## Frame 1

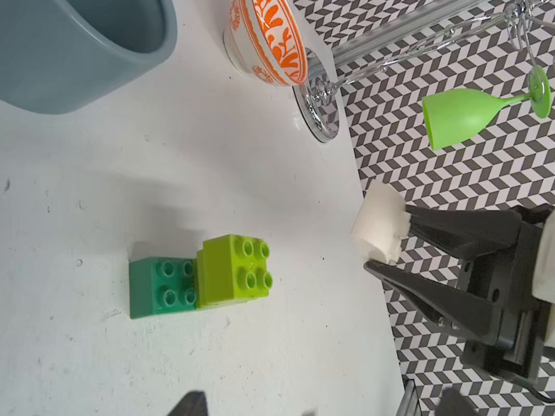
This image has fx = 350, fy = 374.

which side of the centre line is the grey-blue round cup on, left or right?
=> left
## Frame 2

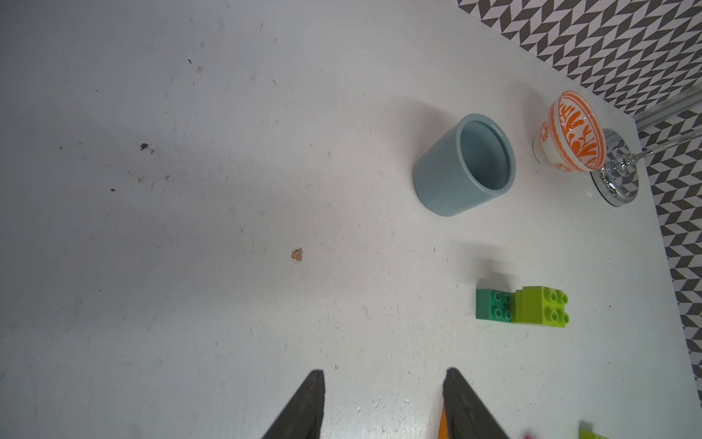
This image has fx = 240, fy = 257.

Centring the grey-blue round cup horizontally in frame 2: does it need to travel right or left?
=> left
